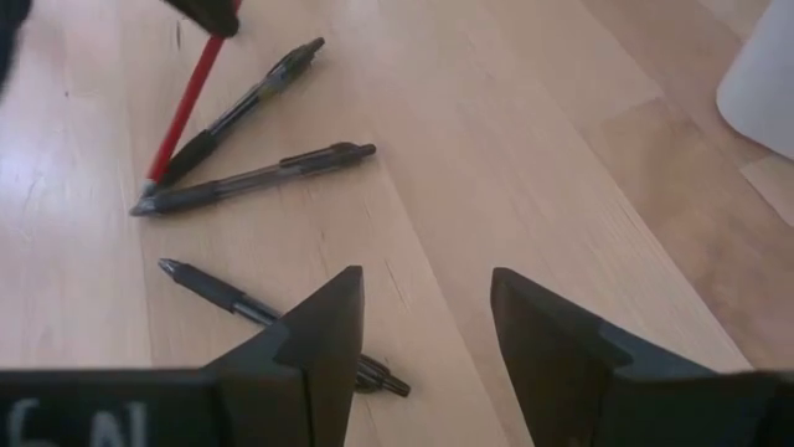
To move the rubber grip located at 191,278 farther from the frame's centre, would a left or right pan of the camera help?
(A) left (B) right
B
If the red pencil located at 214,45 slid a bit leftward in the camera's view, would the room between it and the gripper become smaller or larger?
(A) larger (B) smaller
A
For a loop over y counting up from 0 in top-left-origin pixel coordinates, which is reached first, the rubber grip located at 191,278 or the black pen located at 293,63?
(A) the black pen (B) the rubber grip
A
